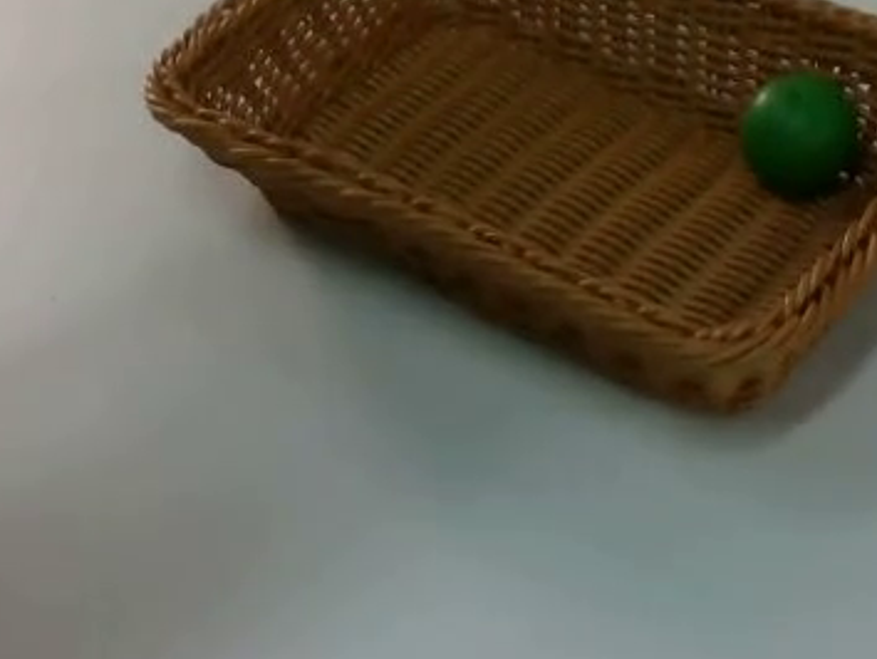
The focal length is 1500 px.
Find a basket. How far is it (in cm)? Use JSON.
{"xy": [474, 80], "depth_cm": 66.6}
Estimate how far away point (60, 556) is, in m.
0.515
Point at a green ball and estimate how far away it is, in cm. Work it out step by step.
Location: (798, 127)
Edges: (800, 73), (800, 196)
Size in pixels = 196 − 73 = 123 px
True size ≈ 4.6 cm
Distance = focal length × true size ÷ size in pixels = 1500 × 4.6 ÷ 123 = 56.1 cm
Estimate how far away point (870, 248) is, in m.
0.497
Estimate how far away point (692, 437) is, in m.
0.536
